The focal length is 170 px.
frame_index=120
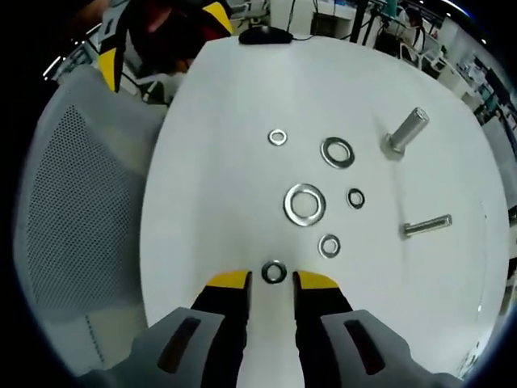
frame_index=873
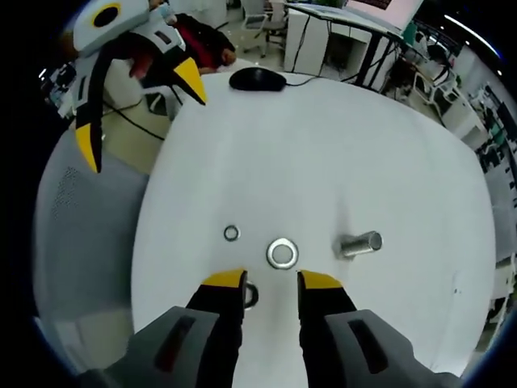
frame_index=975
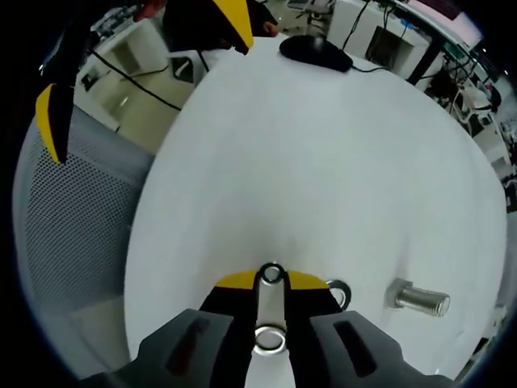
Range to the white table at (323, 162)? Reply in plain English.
The camera sees the white table at (323, 162) at a depth of 142 millimetres.

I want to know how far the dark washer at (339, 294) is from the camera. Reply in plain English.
In this image, the depth of the dark washer at (339, 294) is roughly 114 millimetres.

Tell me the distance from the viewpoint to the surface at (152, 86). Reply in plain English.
The camera sees the surface at (152, 86) at a depth of 1160 millimetres.

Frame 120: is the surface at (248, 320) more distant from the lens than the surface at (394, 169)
No

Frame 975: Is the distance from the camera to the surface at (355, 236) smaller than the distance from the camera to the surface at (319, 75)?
Yes

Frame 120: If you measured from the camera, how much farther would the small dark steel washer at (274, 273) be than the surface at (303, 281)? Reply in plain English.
Subtracting the depth of the surface at (303, 281) from that of the small dark steel washer at (274, 273) gives 32 millimetres.

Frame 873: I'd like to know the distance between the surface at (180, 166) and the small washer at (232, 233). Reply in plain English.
The actual distance between the surface at (180, 166) and the small washer at (232, 233) is close to 120 millimetres.

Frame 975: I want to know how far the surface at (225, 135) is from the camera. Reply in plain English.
The z-distance from the camera to the surface at (225, 135) is 152 millimetres.

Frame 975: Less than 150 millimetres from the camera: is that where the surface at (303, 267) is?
Yes

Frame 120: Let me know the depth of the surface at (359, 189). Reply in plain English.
The surface at (359, 189) lies at roughly 138 millimetres from the camera.

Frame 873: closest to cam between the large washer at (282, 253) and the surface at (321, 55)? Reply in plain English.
Looking at the large washer at (282, 253) and the surface at (321, 55), what sits nearer the lens is the large washer at (282, 253).

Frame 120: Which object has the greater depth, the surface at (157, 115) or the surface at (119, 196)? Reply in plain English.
Depth comparison of the surface at (157, 115) and the surface at (119, 196): the farther is the surface at (157, 115).

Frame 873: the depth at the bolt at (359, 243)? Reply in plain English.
The depth of the bolt at (359, 243) is 131 millimetres.

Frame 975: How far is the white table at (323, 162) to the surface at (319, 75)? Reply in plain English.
The actual distance between the white table at (323, 162) and the surface at (319, 75) is close to 132 millimetres.

